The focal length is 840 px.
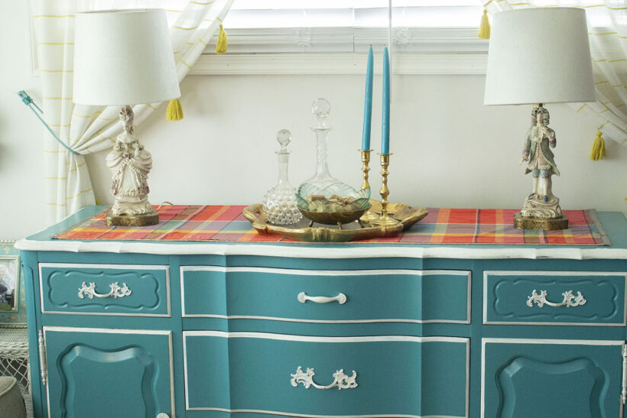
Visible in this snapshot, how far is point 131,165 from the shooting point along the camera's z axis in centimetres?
234

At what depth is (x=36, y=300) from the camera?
225 centimetres

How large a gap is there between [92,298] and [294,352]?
56 cm

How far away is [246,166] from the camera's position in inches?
106

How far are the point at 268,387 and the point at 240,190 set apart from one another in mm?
763

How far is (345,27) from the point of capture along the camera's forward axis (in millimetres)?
2576

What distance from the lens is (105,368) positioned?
2250mm

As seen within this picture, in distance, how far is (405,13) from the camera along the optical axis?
255cm

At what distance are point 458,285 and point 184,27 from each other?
44.8 inches

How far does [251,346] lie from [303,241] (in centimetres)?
31

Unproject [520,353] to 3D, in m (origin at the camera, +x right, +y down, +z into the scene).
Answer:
(0.52, 0.36, 2.09)

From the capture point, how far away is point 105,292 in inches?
87.4

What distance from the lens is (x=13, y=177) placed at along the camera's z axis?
282 centimetres

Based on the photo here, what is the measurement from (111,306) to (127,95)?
0.56 m

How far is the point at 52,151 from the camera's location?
2675mm

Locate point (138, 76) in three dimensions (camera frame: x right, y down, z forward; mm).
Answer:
(-458, -347, 2211)

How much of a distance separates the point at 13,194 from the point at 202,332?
1023 mm

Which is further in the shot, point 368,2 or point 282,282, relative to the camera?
point 368,2

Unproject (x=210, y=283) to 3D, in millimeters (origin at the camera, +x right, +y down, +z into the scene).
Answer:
(-266, 192, 2167)

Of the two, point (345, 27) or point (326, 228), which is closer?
point (326, 228)

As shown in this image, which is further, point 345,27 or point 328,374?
point 345,27
